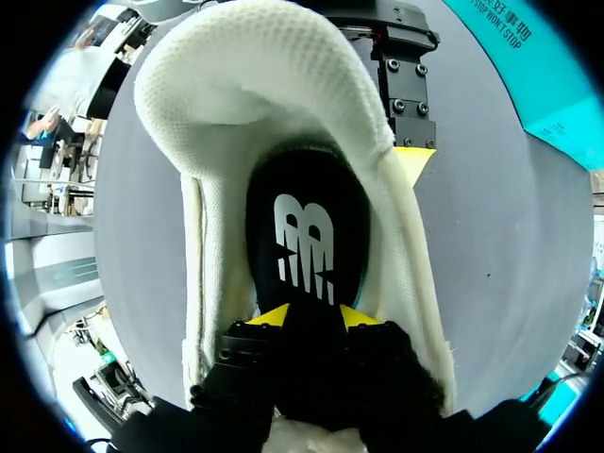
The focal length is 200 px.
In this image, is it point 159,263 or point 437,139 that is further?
point 159,263

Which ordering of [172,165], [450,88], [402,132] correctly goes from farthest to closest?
[172,165]
[450,88]
[402,132]

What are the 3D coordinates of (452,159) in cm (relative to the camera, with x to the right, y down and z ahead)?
(9.9, -5.2, 11.2)

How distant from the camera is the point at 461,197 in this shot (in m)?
0.113

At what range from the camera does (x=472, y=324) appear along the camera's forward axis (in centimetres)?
11.5

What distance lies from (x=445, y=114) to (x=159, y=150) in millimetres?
273

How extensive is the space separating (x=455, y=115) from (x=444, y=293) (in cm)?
13.9

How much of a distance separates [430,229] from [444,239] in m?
0.014

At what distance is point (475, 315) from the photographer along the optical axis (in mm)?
115

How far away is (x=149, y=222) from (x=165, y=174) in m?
0.056

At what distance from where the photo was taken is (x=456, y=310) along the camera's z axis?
11.8 centimetres

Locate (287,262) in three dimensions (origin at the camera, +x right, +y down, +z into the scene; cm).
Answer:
(-1.4, 1.5, 9.6)

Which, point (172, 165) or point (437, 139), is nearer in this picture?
point (437, 139)

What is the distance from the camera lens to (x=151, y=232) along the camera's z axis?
158 millimetres

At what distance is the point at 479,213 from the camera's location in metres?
0.110

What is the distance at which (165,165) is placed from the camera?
0.149 meters

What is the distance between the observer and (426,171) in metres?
0.116
